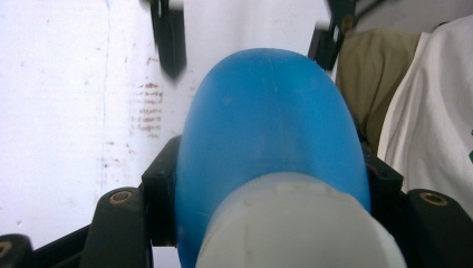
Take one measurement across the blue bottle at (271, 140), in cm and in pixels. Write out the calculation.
Actual span ≈ 6.1 cm
Edges: (177, 171), (349, 116)
Apparent span = √((349 - 177)² + (171 - 116)²) = 181 px
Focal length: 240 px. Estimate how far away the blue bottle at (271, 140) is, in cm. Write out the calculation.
Distance = focal length · actual span / apparent span = 240 · 6.1 / 181 = 8.1 cm
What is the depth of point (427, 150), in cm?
34.1
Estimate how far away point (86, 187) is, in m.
0.329
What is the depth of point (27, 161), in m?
0.329
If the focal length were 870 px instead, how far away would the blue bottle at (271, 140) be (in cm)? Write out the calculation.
Distance = focal length · actual span / apparent span = 870 · 6.1 / 181 = 29.3 cm
